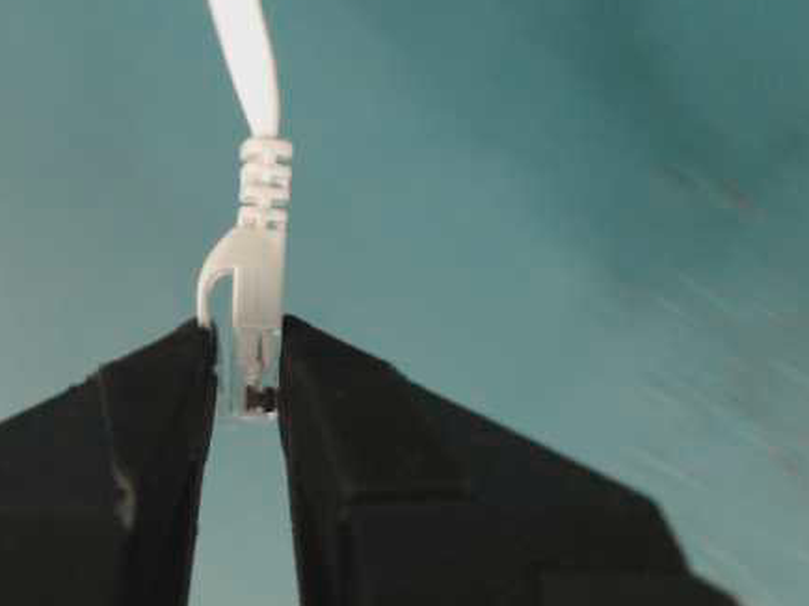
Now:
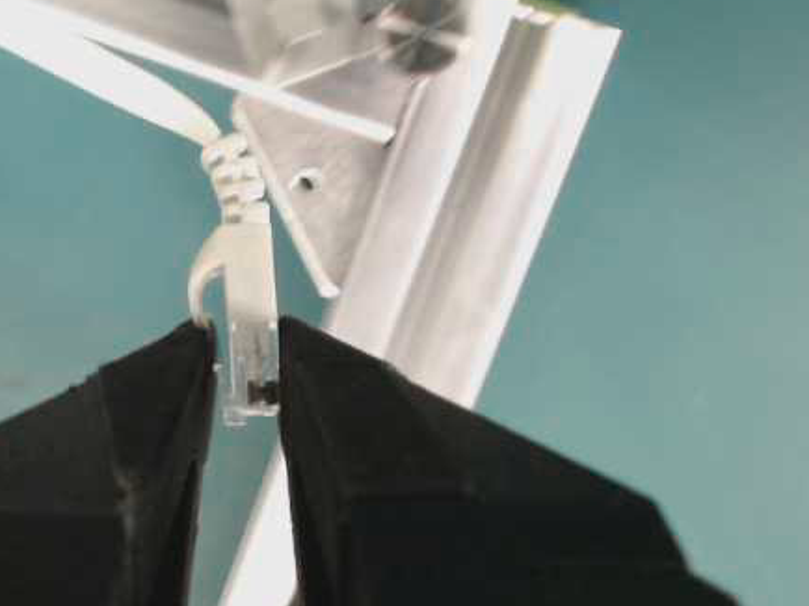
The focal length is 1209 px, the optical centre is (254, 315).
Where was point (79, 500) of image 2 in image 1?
on the gripper
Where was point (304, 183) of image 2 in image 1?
out of view
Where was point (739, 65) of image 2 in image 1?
out of view
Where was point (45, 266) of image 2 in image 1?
out of view
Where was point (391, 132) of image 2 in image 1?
out of view
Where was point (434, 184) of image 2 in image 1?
out of view
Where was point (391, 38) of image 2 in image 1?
out of view
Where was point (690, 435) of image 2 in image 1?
out of view
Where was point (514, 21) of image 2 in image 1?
out of view
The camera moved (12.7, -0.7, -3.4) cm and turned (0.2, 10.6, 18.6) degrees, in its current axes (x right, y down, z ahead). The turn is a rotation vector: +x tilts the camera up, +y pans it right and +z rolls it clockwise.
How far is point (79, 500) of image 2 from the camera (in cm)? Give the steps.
In image 1: it moves with the camera, so can't triangulate
Depth by eye ≈ 8.4 cm
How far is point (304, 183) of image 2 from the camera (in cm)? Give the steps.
In image 1: out of view, so can't triangulate
Depth by eye ≈ 21.9 cm
